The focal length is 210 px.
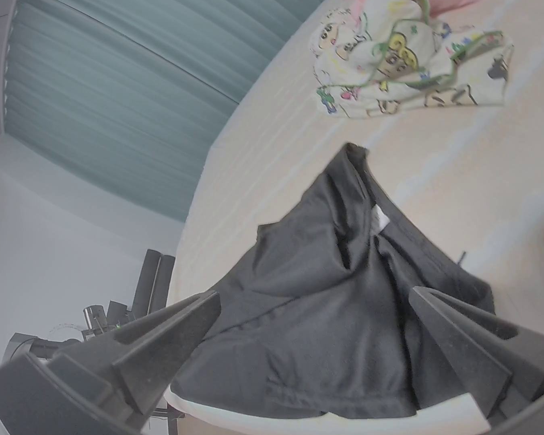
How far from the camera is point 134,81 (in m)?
1.339

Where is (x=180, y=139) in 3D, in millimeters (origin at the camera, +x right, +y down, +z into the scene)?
(-863, -682, 1791)

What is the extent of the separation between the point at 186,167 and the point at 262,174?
1.885 metres

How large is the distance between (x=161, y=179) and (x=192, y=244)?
1.733 m

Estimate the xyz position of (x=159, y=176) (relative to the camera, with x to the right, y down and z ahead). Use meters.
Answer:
(-1.210, -0.406, 2.100)

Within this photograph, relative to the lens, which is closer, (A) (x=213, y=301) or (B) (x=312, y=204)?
(A) (x=213, y=301)

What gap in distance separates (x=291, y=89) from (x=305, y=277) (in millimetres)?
478

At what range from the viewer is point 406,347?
4.03 inches

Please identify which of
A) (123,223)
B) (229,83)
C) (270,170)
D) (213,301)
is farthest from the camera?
(123,223)

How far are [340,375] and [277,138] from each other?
407 millimetres

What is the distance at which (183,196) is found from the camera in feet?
7.694

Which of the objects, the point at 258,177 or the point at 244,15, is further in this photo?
the point at 244,15

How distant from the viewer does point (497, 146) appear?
0.280 feet

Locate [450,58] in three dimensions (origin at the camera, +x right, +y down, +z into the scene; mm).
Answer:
(152, -136, 107)

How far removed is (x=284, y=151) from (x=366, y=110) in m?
0.190

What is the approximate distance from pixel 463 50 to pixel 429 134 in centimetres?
8.9

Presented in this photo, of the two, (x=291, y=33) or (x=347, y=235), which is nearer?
(x=347, y=235)

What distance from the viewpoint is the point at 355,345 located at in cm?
13.0

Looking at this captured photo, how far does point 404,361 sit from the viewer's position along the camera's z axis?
3.83 inches

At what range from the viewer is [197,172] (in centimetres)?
209.9

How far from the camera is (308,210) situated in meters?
0.239

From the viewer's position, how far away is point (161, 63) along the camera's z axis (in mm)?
1255

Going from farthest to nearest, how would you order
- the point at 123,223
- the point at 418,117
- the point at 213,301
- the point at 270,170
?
the point at 123,223 > the point at 270,170 > the point at 418,117 > the point at 213,301
